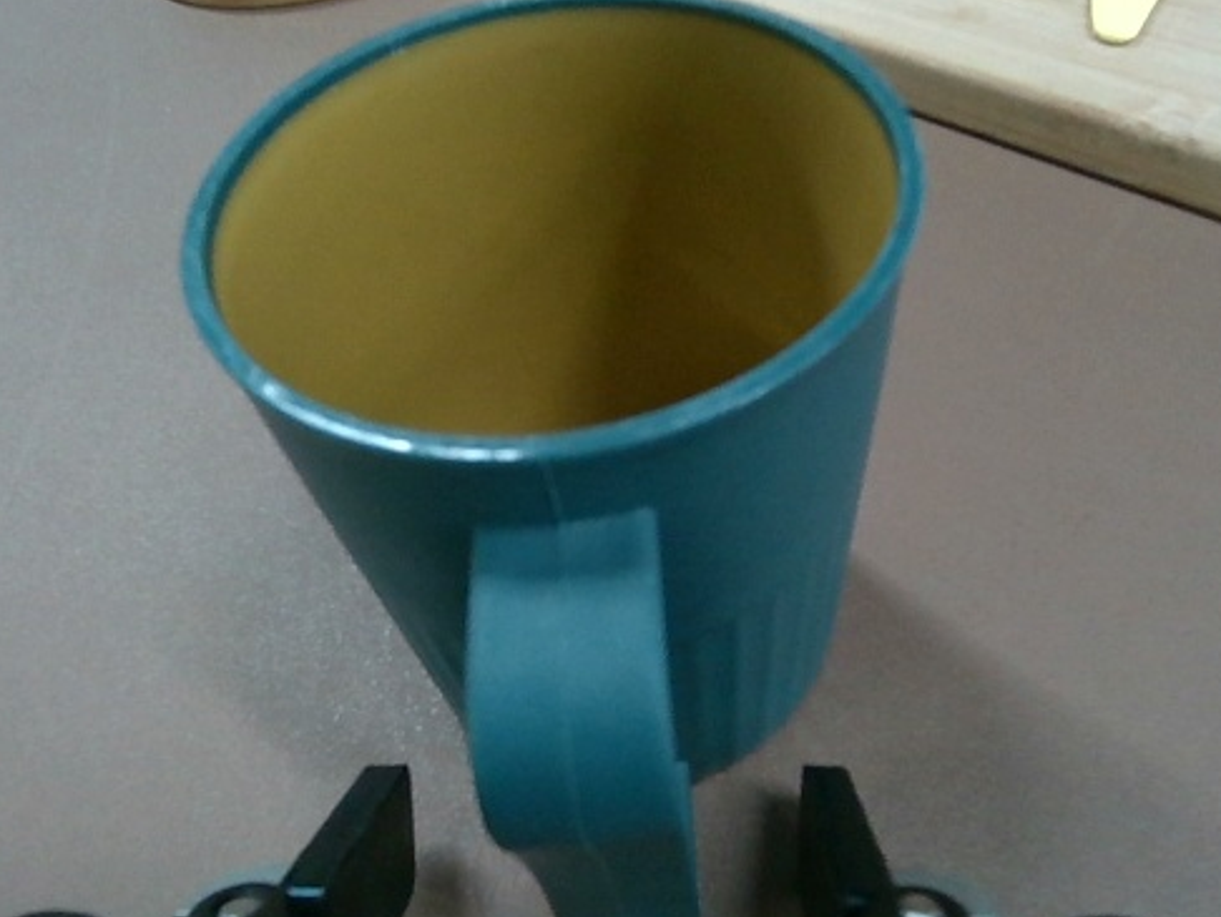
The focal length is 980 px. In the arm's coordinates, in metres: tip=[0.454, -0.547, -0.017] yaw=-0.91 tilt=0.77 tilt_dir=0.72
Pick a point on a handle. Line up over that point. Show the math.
Handle: at (581, 770)
Spot straight below the gripper: (602, 848)
Error right in the image ~ 0.009 m (measured parallel to the ground, though from here the point appears left of the landing spot)
Error up in the image ~ -0.021 m (measured parallel to the ground, though from here the point appears above the landing spot)
Image right, in the arm's axes = (cos(yaw), sin(yaw)) = (cos(-0.91), sin(-0.91)) = (0.614, -0.790)
Image up, in the arm's axes = (-sin(yaw), cos(yaw)) = (0.790, 0.614)
Move = error right * image right + error up * image up = 0.009 * (0.614, -0.790) + (-0.021) * (0.790, 0.614) = (-0.011, -0.020) m
Goal = tip + move = (0.454, -0.547) + (-0.011, -0.020) = (0.443, -0.567) m
Distance to move = sqrt((-0.011)**2 + (-0.020)**2) = 0.023 m
Lined up to begin with (within 0.02 m)? 0.023 >= 0.02, so no
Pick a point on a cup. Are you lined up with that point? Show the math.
Cup: at (541, 270)
Spot straight below the gripper: (602, 848)
Error right in the image ~ -0.003 m
Error up in the image ~ 0.072 m
Image right, in the arm's axes = (cos(yaw), sin(yaw)) = (cos(-0.91), sin(-0.91)) = (0.614, -0.790)
Image up, in the arm's axes = (-sin(yaw), cos(yaw)) = (0.790, 0.614)
Move = error right * image right + error up * image up = -0.003 * (0.614, -0.790) + 0.072 * (0.790, 0.614) = (0.055, 0.047) m
Goal = tip + move = (0.454, -0.547) + (0.055, 0.047) = (0.509, -0.500) m
Distance to move = sqrt(0.055**2 + 0.047**2) = 0.072 m
Lined up (within 0.02 m)? 0.072 >= 0.02, so no
